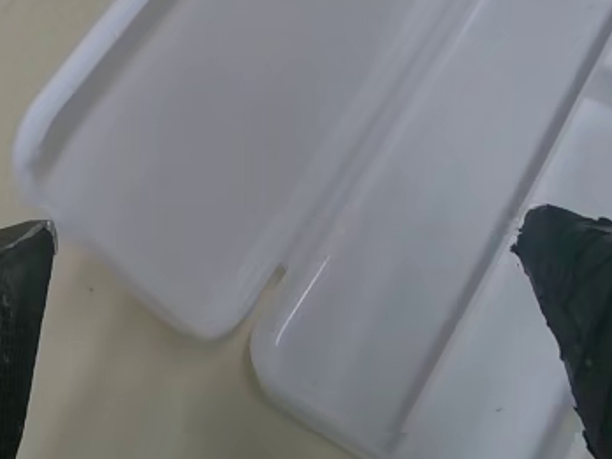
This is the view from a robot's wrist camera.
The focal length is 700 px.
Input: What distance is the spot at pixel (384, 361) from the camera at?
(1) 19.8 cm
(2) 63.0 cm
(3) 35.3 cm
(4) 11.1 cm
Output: 1
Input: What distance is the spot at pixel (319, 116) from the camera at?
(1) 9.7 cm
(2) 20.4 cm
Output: 2
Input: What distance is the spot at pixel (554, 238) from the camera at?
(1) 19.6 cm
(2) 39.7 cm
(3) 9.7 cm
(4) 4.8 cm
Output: 3
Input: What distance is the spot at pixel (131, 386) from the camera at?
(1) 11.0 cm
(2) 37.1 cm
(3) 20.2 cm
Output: 3
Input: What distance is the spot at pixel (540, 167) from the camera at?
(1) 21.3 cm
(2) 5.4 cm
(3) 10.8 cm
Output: 1
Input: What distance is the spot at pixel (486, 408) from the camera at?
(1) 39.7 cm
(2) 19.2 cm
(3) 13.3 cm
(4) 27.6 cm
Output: 2
